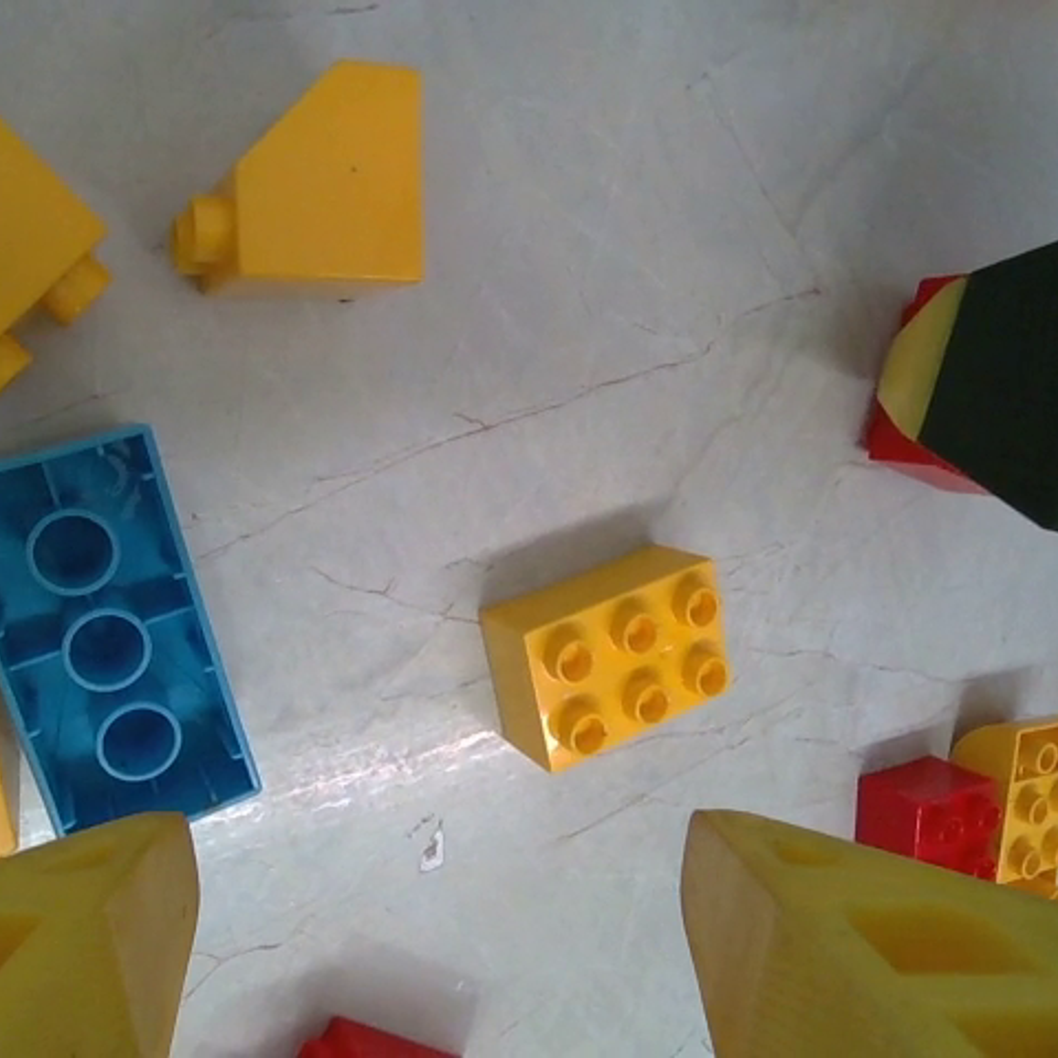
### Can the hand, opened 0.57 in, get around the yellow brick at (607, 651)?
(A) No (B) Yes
(A) No

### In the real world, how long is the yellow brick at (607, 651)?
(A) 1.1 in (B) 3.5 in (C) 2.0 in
(C) 2.0 in

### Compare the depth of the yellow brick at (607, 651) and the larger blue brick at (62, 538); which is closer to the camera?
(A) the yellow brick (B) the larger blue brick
(B) the larger blue brick

